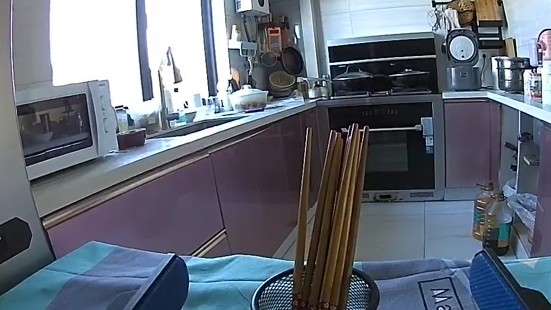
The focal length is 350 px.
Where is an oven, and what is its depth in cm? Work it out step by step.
Location: (404, 165)
Endpoints: (384, 96), (387, 201)
Size in the image = √((387 - 384)² + (201 - 96)²) = 105 px
Real size ≈ 76.4 cm
Depth = focal length · real size / size in the image = 350 · 76.4 / 105 = 254.7 cm
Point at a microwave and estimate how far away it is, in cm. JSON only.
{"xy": [68, 124], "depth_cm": 80.8}
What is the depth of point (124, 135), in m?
1.105
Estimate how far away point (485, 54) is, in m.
2.512
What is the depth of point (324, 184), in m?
0.281
